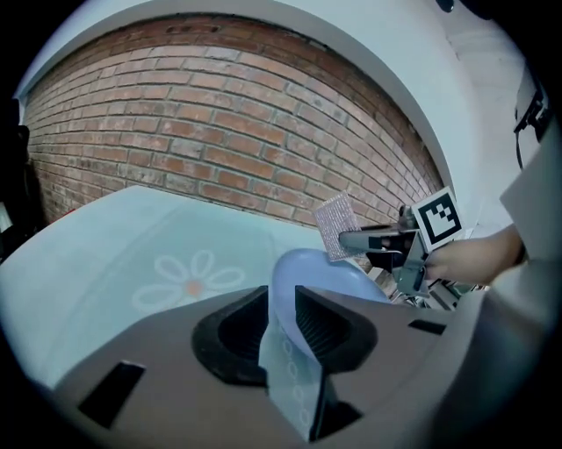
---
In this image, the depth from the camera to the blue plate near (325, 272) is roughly 276 mm.
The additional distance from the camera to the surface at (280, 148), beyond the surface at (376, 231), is 211 mm.
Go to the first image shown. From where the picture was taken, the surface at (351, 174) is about 484 mm away.
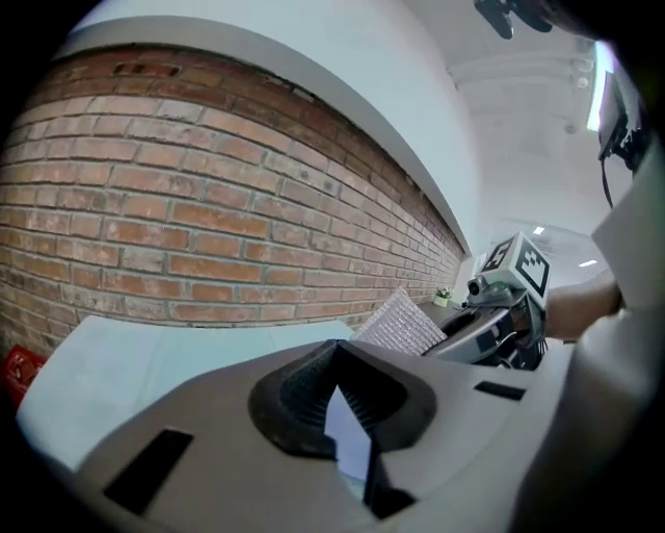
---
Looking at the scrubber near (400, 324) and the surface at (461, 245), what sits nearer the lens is the scrubber near (400, 324).
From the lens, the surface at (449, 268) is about 1523 mm away.
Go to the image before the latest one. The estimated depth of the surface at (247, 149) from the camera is 375 mm.
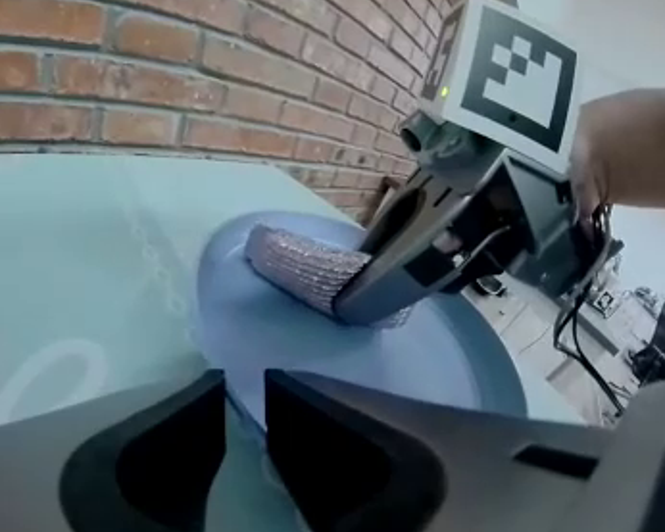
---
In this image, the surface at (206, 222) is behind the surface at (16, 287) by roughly 147 mm.
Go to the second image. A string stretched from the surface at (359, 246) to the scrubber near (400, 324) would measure 455 mm.
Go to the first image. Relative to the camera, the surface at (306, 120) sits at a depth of 367 mm.
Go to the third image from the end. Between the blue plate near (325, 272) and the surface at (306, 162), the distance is 356 mm.
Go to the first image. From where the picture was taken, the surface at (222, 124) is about 325 mm away.
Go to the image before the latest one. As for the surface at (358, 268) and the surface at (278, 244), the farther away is the surface at (358, 268).
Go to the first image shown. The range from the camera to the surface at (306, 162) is 430 mm.
